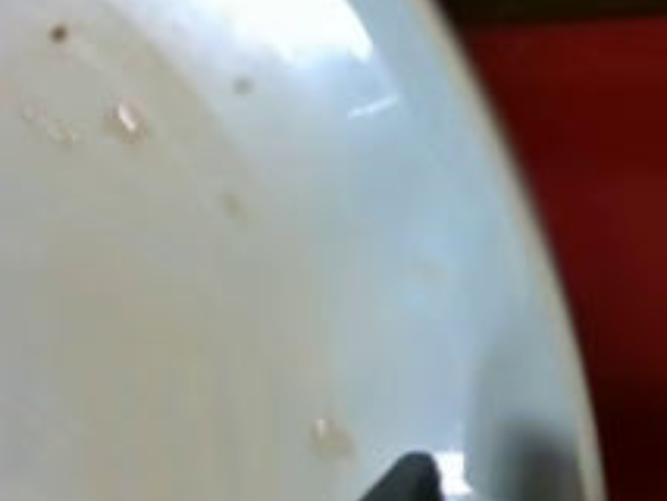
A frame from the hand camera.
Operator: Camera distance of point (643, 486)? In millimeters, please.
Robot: Approximately 111 mm.
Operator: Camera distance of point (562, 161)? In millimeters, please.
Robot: Approximately 108 mm.
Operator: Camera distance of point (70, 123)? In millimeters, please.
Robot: Approximately 122 mm.
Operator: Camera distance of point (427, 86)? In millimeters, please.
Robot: Approximately 99 mm.
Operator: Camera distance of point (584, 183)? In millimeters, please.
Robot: Approximately 108 mm.
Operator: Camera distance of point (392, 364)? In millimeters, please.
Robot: Approximately 108 mm.
